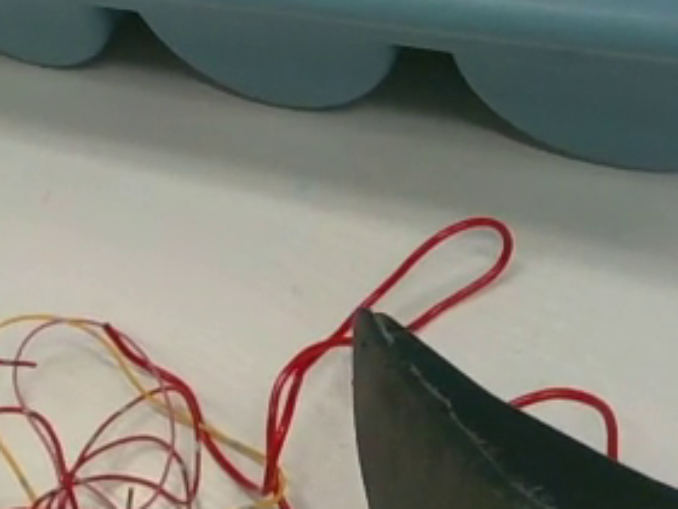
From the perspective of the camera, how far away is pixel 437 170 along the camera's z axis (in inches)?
13.26

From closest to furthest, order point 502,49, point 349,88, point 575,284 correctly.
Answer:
point 502,49, point 575,284, point 349,88

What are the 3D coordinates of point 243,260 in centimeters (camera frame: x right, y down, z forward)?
(-3.3, 0.2, 32.8)

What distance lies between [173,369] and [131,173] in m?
0.091

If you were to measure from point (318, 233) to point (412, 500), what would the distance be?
0.222 m

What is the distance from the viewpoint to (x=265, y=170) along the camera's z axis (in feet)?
1.150

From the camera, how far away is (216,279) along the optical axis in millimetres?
326

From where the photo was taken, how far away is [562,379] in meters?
0.285

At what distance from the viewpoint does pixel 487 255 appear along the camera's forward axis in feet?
1.027

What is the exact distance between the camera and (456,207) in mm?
326

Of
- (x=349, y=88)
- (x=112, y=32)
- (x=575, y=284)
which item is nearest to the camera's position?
(x=575, y=284)

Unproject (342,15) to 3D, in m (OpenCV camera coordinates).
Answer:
(0.001, -0.066, 0.267)

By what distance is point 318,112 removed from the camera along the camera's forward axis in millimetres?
363

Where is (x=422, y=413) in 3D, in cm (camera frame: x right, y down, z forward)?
(0.9, 1.7, 10.6)

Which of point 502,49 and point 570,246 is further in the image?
point 570,246

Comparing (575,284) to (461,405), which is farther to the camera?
(575,284)

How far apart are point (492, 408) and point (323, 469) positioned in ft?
0.589

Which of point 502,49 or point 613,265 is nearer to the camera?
point 502,49

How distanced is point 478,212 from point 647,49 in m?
0.097

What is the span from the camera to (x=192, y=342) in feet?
1.025

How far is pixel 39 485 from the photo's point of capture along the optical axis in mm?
290

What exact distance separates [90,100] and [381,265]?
0.153 meters

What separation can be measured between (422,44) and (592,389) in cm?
11.1
